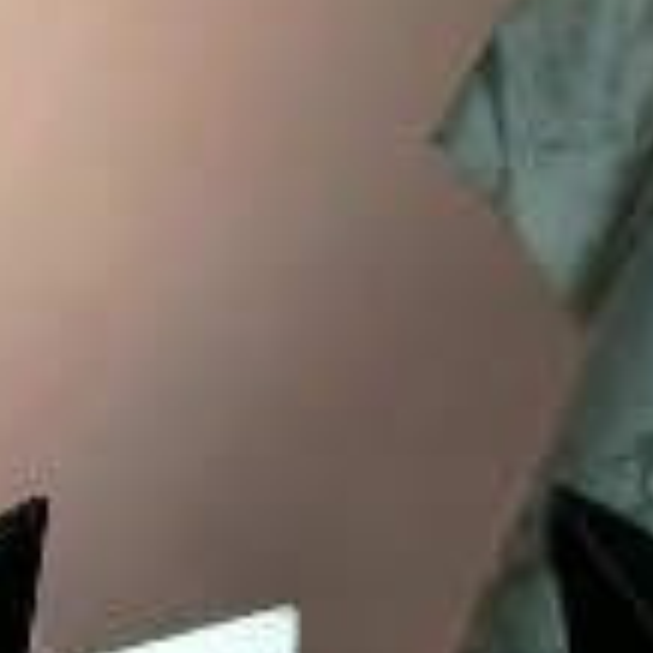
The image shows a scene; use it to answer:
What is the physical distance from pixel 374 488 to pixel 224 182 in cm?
7.4

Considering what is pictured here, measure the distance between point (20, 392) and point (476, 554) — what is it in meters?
0.110

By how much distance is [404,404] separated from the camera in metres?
0.282

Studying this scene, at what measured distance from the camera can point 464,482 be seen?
0.296 m

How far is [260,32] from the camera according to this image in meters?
0.243

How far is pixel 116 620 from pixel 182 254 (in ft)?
0.228

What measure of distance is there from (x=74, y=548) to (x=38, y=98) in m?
0.080

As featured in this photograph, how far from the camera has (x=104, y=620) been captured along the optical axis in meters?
0.262

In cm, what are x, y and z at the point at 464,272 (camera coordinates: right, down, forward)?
(2.7, -1.0, 28.0)

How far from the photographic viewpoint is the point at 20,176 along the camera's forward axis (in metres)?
0.230

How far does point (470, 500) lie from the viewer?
29.8 centimetres

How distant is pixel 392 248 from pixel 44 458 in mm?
75

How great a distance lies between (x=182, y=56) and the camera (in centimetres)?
23.8

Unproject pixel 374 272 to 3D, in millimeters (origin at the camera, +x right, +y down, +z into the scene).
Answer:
(9, -10, 269)

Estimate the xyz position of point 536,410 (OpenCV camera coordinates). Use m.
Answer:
(0.043, 0.017, 0.299)

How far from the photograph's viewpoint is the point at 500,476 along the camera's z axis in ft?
0.985

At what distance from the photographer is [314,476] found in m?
0.277

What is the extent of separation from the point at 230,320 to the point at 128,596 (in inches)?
2.14
